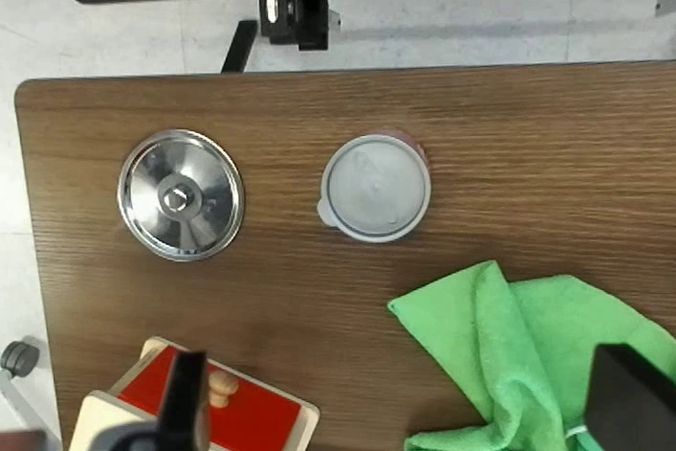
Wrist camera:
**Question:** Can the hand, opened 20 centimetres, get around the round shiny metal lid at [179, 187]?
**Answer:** Yep

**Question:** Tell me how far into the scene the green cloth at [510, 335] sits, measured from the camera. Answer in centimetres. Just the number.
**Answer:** 48.0

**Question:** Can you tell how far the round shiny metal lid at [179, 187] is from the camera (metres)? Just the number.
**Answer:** 0.529

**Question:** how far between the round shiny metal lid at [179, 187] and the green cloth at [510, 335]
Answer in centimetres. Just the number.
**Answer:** 26.3

